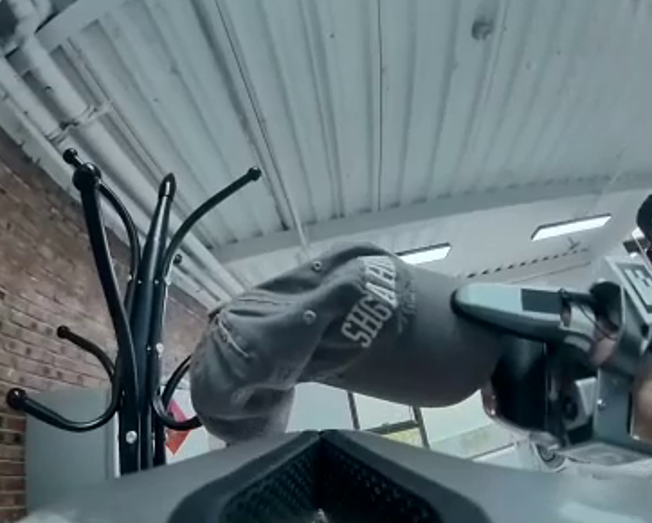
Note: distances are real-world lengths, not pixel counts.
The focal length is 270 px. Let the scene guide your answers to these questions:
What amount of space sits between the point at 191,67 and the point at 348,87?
830 mm

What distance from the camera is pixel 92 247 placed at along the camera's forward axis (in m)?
0.172

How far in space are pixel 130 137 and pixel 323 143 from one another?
1179 millimetres

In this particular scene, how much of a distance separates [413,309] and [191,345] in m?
2.252

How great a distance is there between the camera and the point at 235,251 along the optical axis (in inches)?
89.56

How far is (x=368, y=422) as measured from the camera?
132.52 inches

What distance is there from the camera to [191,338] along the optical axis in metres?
2.040

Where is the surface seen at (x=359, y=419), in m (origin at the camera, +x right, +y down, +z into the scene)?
(0.488, 2.181, 3.402)

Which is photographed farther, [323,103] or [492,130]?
[492,130]

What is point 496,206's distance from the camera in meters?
2.197

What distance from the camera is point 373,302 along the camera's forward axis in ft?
0.580

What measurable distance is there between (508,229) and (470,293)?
11.387 ft

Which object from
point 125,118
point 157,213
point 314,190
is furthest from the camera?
point 314,190

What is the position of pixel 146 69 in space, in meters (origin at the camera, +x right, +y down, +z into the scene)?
(-0.874, -0.994, 1.077)

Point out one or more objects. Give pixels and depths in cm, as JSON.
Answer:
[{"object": "cap", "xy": [330, 338], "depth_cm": 17.6}]

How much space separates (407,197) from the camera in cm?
224.9

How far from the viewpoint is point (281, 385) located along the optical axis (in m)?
0.165

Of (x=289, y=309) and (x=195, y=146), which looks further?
(x=195, y=146)
